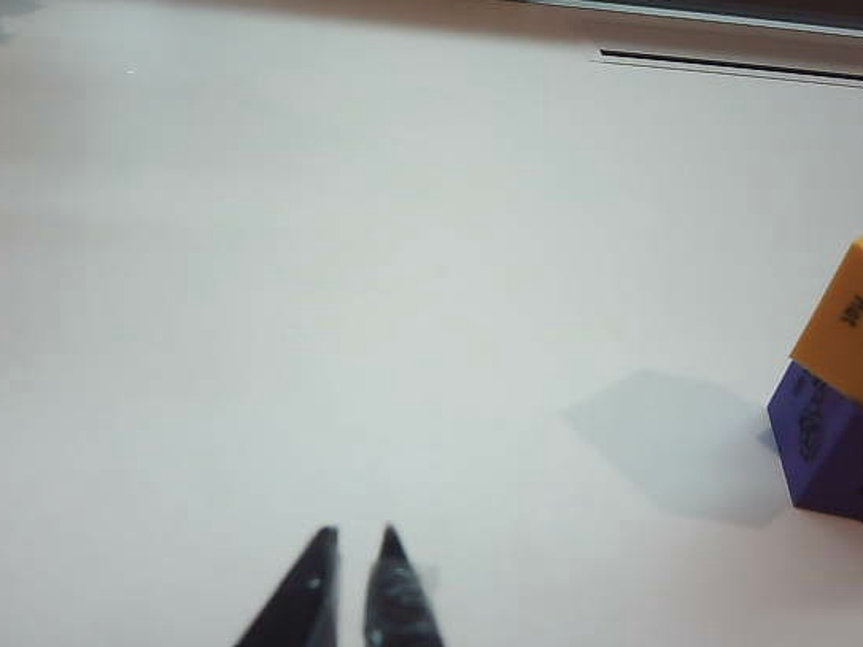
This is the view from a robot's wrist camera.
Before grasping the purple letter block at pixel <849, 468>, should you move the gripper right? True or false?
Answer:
true
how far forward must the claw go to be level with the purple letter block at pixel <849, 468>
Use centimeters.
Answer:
Approximately 12.1 centimeters.
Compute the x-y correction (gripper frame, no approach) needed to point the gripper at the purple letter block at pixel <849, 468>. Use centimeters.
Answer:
Right by 15.2 centimeters, then down by 10.2 centimeters.
